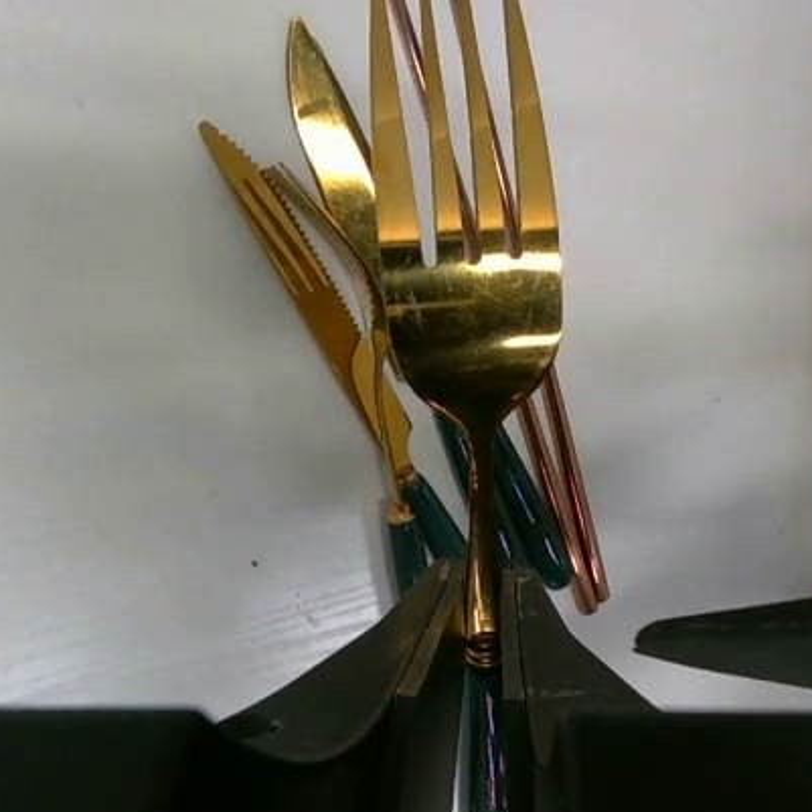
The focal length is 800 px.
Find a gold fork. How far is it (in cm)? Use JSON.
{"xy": [476, 318], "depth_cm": 13.2}
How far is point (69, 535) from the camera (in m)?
0.207
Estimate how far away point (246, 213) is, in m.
0.214
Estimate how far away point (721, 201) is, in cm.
32.1
